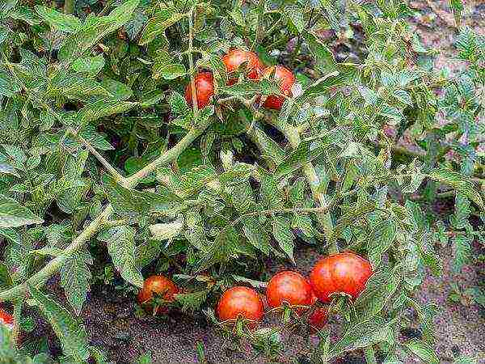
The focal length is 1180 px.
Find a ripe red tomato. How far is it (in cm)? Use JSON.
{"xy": [339, 275], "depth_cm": 135.5}
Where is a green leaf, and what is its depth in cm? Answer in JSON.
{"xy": [63, 326], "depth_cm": 125.9}
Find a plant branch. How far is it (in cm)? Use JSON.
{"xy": [305, 167], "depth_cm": 147.1}
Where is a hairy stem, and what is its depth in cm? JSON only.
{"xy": [191, 63], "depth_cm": 147.9}
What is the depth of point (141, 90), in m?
1.58
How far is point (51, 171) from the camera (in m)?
1.41
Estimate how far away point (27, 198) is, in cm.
142.4
